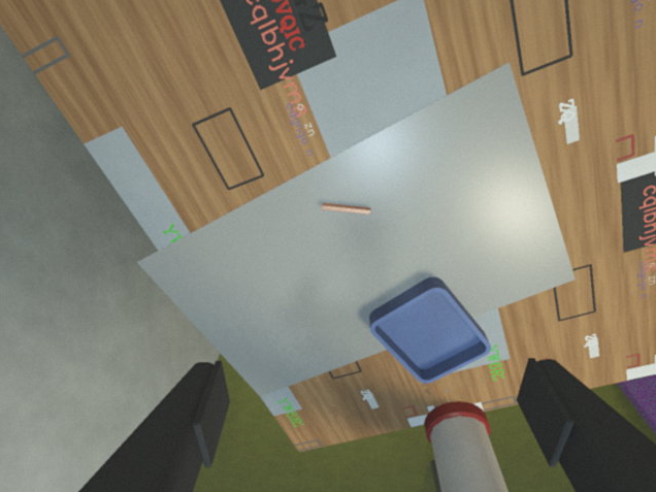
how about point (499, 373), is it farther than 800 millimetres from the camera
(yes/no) No.
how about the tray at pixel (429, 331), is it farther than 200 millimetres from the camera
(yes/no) Yes.
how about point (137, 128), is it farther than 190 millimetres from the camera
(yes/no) Yes.
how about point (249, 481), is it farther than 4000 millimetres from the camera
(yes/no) No.
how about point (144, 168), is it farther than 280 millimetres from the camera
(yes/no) Yes.
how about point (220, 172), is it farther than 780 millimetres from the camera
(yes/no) No.
